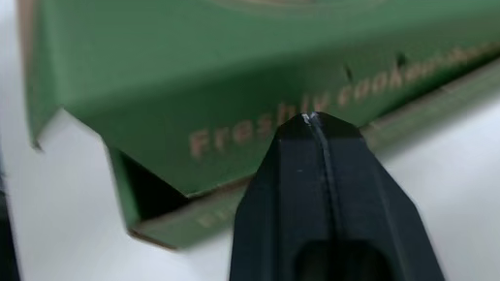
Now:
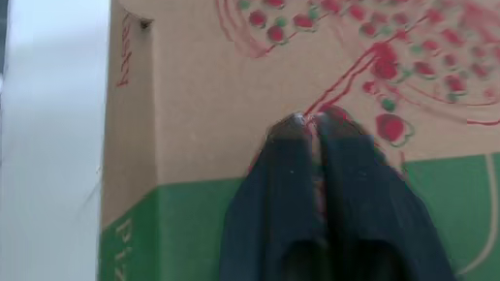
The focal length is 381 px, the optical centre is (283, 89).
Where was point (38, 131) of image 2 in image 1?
[9, 73]
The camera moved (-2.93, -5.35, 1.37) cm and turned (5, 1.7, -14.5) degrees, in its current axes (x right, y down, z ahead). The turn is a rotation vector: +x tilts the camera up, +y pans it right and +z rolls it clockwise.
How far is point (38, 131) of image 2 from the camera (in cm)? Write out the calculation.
In image 1: (9, 73)
Lens distortion: small
With the camera's turn undone = (9, 73) rotated by (-5, -1.7, 14.5) degrees = (3, 35)
Shift in y = 35 - 131 = -96 px
Pixels from centre = 35 - 89 = -54 px
Depth = (focal length · move down - pixels from centre · move ahead) / shift = (381 · (-5.35) - (-54) · 1.37) / (-96) = (-2038.35 - (-73.98)) / (-96) = -1964.37 / (-96) = 20.5 cm
